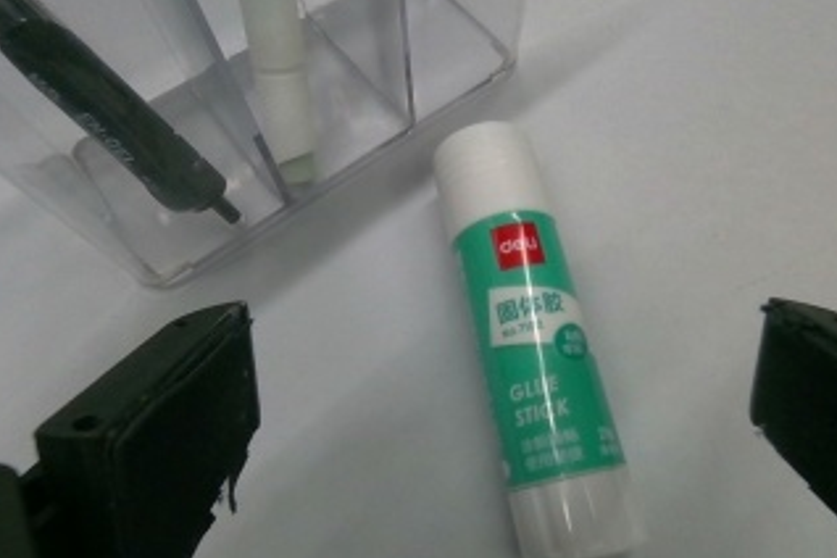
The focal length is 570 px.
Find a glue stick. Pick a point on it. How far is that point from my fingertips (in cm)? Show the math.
Where the fingertips would meet: pixel (494, 330), depth: about 11.4 cm
Glue stick: pixel (532, 372), depth: about 11.4 cm
Ahead = object depth - fingertip depth = 11.4 - 11.4 = 0.0 cm
Right of the fingertips: about 0.8 cm
Down from the fingertips: about 0.8 cm
Distance = sqrt(ahead^2 + right^2 + down^2) = sqrt(0.0^2 + 0.8^2 + 0.8^2) = 1.1 cm
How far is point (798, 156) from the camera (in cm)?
16.3
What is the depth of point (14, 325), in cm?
14.4
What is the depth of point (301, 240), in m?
0.153
